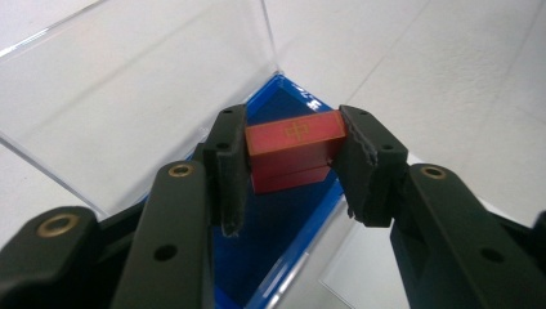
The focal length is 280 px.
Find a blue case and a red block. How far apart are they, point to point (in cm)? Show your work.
Blue case: at (283, 219), depth: about 14.9 cm
Red block: at (292, 144), depth: about 8.1 cm
Difference in the image plane: about 3.7 cm
Depth difference = 14.9 - 8.1 = 6.8 cm
Straight-line distance = sqrt(difference in the image plane^2 + depth difference^2) = sqrt(3.7^2 + 6.8^2) = 7.7 cm
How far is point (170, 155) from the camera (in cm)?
17.6
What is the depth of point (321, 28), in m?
0.241
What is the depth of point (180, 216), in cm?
5.8
